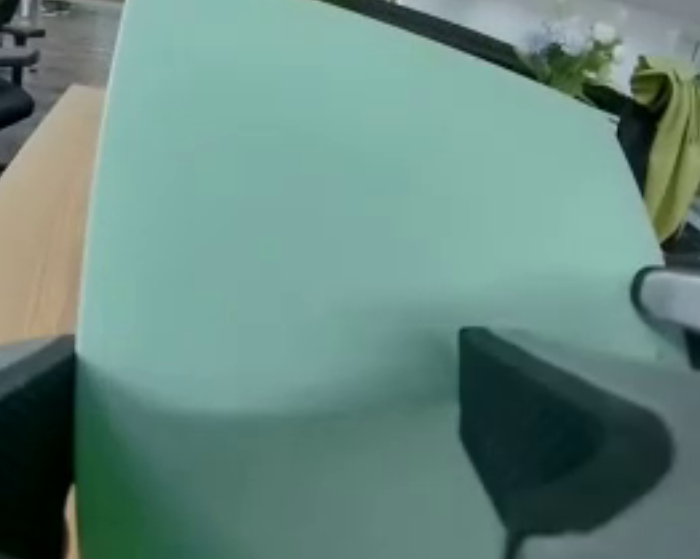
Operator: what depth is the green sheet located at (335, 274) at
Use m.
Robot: About 0.106 m.
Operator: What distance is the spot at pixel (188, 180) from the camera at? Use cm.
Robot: About 9.0 cm.
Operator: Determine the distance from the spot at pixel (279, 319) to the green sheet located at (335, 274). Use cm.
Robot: About 1.9 cm.
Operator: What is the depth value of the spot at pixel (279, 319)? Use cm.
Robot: About 9.8 cm.
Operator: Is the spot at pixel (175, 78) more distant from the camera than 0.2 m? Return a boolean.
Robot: False
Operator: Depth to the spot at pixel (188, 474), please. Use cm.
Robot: About 8.1 cm.
